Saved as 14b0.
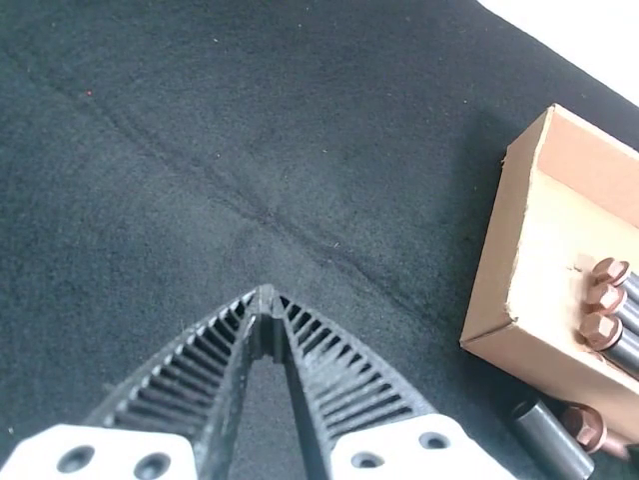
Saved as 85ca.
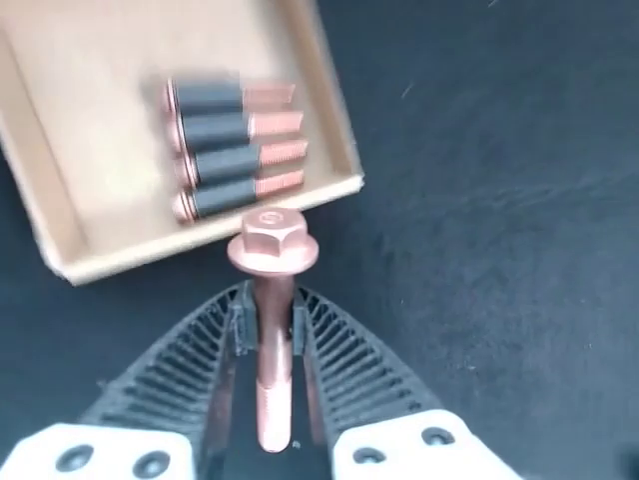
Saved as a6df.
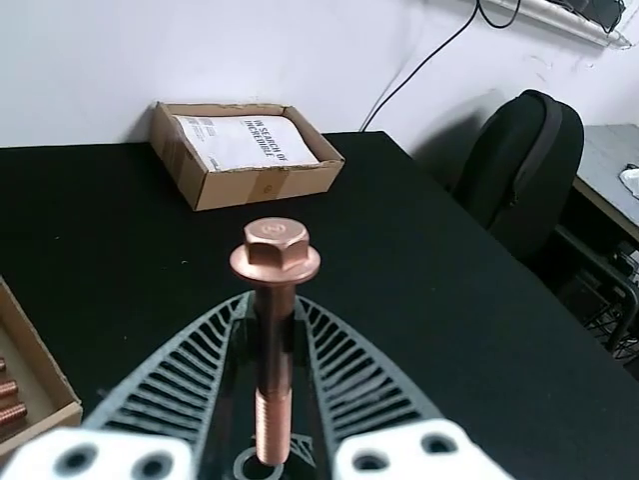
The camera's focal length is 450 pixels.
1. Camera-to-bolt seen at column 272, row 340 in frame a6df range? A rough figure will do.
Maybe 5 inches.
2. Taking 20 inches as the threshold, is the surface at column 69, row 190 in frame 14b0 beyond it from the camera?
no
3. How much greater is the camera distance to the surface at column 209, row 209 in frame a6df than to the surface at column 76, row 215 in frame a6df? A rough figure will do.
I'd say 3 inches.
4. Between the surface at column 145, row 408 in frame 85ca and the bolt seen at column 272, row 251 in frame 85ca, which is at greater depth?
The bolt seen at column 272, row 251 in frame 85ca is more distant.
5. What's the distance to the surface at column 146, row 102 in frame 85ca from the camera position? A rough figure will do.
About 13 inches from the camera.
